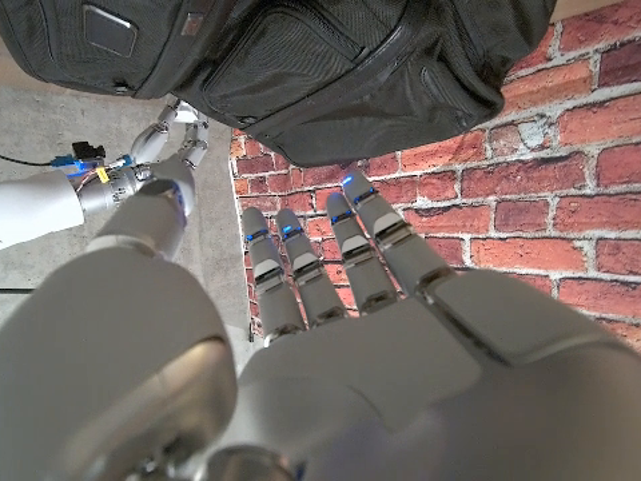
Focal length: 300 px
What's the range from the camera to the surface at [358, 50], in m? around 0.237 metres
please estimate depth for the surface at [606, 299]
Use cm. around 56.4 centimetres
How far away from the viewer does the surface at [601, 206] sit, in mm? around 550 millimetres
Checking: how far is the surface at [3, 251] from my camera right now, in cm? around 68.1 centimetres
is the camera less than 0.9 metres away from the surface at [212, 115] yes
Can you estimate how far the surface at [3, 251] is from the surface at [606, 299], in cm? around 130.7 centimetres
